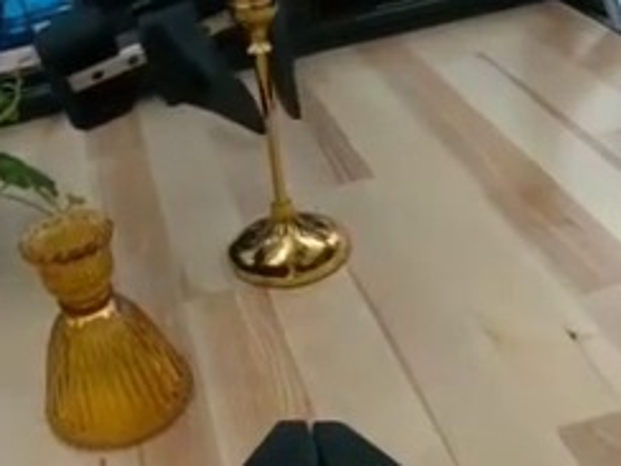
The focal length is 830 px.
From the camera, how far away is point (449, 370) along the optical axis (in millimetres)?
377

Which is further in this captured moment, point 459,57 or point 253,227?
point 459,57

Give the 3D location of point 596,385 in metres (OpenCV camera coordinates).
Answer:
(0.122, 0.066, 0.359)

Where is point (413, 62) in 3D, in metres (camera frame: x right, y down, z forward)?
(0.080, -0.134, 0.685)

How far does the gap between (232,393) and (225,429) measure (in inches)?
0.91

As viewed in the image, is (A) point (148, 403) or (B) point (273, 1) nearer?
(A) point (148, 403)

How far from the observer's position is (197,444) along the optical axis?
0.355m

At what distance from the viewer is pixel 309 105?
2.100ft

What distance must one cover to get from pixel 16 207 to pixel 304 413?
29.6 cm

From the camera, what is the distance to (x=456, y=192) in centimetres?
50.9

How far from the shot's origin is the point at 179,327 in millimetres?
427

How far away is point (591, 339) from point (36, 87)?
50.5cm

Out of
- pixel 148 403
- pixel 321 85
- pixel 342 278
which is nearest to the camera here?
pixel 148 403

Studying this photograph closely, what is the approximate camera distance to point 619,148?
52.9 centimetres

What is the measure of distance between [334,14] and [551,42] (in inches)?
10.44

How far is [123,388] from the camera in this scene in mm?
355

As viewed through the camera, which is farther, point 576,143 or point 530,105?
point 530,105

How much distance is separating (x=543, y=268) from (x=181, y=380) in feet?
0.637

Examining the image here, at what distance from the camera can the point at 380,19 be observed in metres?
0.728

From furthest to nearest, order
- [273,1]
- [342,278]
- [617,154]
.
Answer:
[617,154] > [342,278] > [273,1]

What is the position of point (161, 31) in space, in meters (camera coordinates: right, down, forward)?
(-0.076, -0.100, 0.423)

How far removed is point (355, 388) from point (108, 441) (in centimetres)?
11.4

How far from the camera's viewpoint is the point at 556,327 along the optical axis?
0.394 metres
